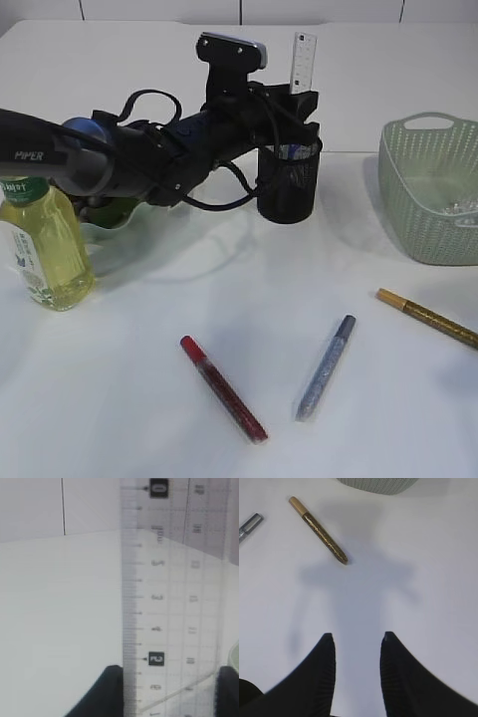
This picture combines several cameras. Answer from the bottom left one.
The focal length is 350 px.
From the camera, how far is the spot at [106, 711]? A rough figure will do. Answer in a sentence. The spot at [106, 711] has a depth from the camera of 91 mm.
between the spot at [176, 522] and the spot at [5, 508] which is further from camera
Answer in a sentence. When the spot at [176, 522] and the spot at [5, 508] are compared by camera distance, the farther is the spot at [5, 508].
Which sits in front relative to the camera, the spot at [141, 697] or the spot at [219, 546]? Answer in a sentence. From the camera's viewpoint, the closer of the spot at [141, 697] and the spot at [219, 546] is the spot at [219, 546].
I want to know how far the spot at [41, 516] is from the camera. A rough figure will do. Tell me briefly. The spot at [41, 516] is at a depth of 865 mm.
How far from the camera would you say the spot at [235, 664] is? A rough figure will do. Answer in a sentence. The distance from the camera to the spot at [235, 664] is 273 mm.
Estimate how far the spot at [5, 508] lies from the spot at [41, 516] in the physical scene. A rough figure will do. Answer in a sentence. In the real scene, the spot at [41, 516] and the spot at [5, 508] are separated by 81 mm, point to point.
